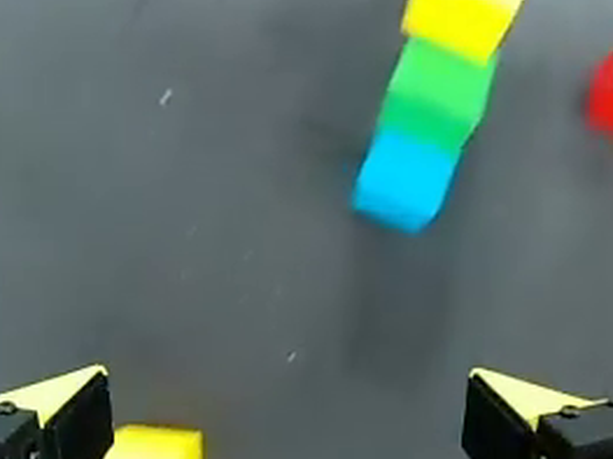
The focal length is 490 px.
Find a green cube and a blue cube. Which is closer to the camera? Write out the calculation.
Green cube: at (437, 92), depth ≈ 14.6 cm
Blue cube: at (406, 175), depth ≈ 16.9 cm
Comparison: 14.6 < 16.9
Answer: green cube
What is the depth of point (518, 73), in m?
0.21
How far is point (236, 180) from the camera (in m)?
0.20
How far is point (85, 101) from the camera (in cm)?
21.4
